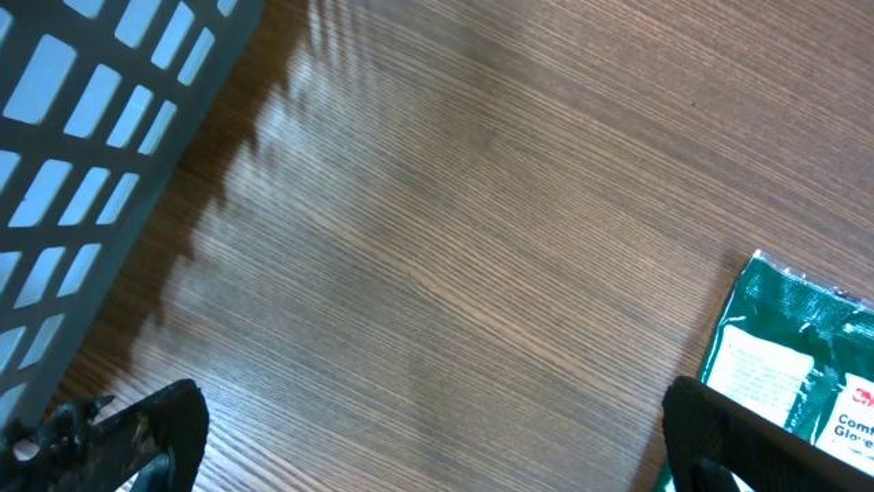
**The packet, left or right of the fingertips, and how much (cm)?**
right 19.7 centimeters

**how far forward along the approach axis is the packet relative to the finger tips
Answer in cm.**
12.3 centimeters

